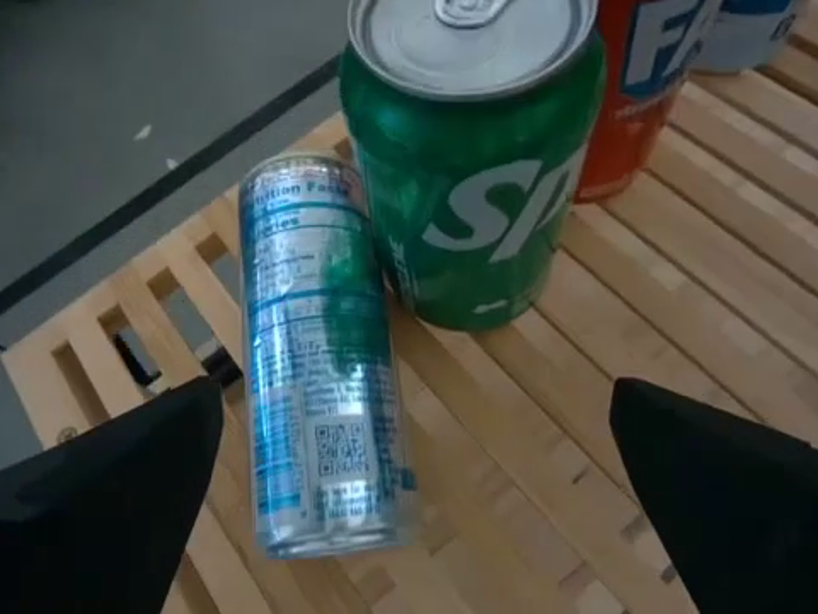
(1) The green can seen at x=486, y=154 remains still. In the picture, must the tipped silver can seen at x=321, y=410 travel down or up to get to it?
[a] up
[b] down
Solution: [a] up
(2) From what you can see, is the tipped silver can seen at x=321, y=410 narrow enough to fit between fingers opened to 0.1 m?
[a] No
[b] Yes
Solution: [b] Yes
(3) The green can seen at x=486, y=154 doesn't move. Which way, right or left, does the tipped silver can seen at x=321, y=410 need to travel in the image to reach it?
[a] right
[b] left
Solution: [a] right
